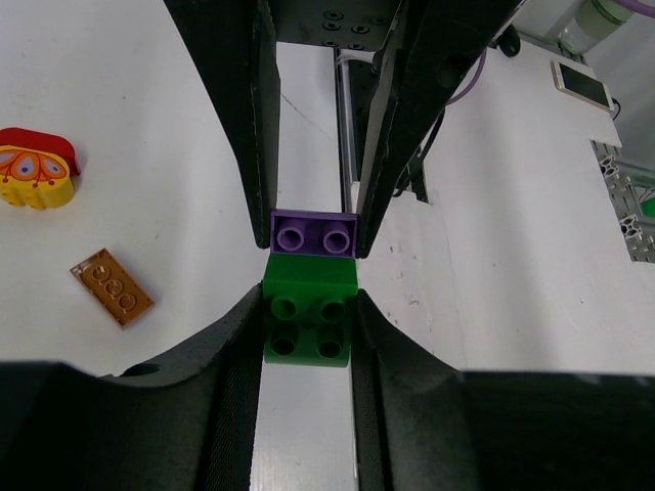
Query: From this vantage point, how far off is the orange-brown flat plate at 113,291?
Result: Around 329 millimeters.
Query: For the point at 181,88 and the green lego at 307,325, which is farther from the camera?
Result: The point at 181,88.
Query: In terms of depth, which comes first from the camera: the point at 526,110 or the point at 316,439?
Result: The point at 316,439.
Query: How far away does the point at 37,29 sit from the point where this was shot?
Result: Around 419 millimeters.
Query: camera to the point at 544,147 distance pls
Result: Around 684 millimeters.
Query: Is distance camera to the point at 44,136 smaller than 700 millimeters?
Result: Yep.
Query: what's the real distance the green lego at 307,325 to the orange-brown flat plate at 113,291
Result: Around 255 millimeters.
